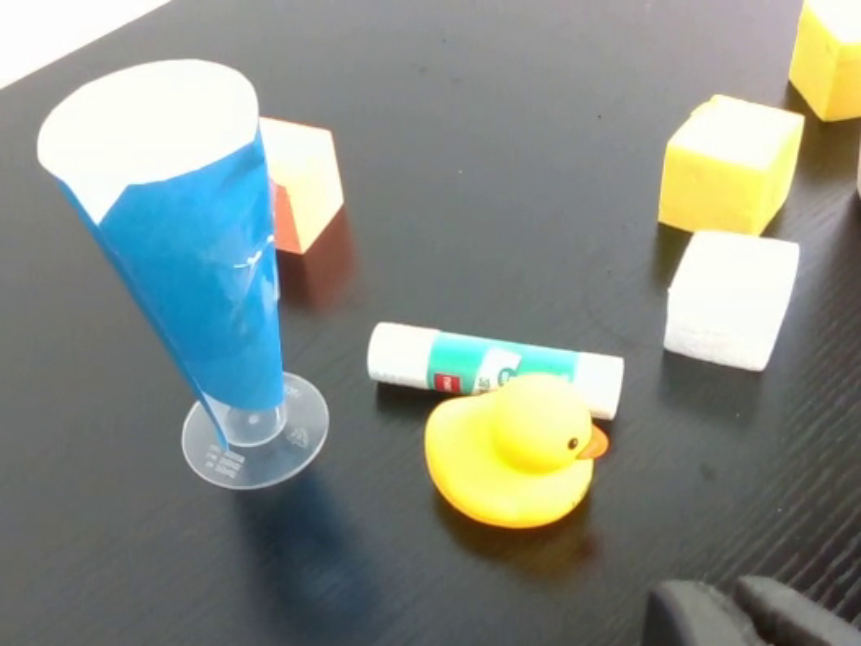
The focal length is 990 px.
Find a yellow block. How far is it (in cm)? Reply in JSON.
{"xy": [728, 172], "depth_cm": 34.8}
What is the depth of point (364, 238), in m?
0.41
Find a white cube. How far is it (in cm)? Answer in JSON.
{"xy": [732, 284], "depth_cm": 32.0}
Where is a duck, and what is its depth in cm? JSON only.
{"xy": [511, 449], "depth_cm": 28.7}
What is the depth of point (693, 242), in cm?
33.8
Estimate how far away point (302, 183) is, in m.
0.39
